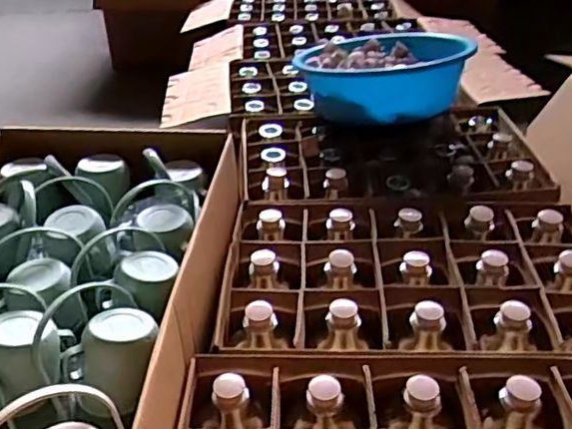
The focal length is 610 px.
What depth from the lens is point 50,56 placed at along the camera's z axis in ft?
8.52

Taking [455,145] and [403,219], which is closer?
[403,219]

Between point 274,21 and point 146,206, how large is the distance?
3.934 ft

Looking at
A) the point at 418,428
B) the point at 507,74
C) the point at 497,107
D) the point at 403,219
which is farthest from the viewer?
the point at 507,74

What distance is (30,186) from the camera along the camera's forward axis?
3.108ft

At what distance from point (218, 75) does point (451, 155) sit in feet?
2.09

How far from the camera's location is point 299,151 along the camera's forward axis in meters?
1.25

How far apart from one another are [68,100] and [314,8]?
3.519 feet

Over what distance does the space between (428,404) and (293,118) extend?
78.7 centimetres

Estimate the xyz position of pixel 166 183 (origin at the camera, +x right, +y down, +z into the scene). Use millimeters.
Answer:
(-190, -50, 955)

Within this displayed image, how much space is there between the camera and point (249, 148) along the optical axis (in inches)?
52.61

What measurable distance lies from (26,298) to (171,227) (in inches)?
9.07

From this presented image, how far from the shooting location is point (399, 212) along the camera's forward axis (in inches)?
41.44

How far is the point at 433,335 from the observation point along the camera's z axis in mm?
853

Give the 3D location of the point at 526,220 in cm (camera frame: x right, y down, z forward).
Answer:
(42.0, 1.1, 107.5)

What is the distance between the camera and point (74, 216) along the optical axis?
3.038 ft

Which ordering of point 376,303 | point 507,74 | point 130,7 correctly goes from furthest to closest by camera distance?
1. point 130,7
2. point 507,74
3. point 376,303

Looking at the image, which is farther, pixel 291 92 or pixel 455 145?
pixel 291 92

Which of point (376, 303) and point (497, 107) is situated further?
point (497, 107)

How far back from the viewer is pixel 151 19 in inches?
95.64

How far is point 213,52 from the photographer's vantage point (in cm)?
181.3

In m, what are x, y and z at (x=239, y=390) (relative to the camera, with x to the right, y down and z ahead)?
(-0.058, 0.216, 0.742)

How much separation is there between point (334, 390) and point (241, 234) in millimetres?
383
